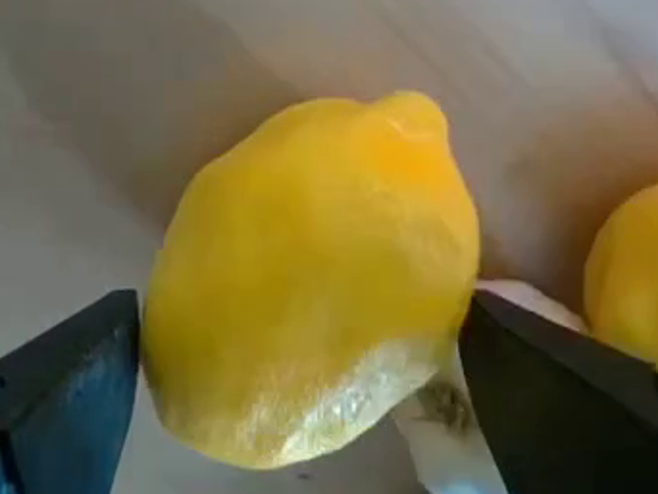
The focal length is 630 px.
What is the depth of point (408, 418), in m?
0.129
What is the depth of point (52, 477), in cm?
6.8
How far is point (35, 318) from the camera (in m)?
0.135
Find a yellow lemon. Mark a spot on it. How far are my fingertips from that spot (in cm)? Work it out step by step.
Where the fingertips would meet: at (315, 318), depth ~ 10.9 cm
Yellow lemon: at (318, 262), depth ~ 8.9 cm
Ahead = object depth - fingertip depth = 8.9 - 10.9 = -2.0 cm
Right of the fingertips ~ -0.2 cm
Down from the fingertips ~ -1.1 cm
Straight-line distance = sqrt(ahead**2 + right**2 + down**2) = sqrt((-2.0)**2 + (-0.2)**2 + (-1.1)**2) = 2.3 cm
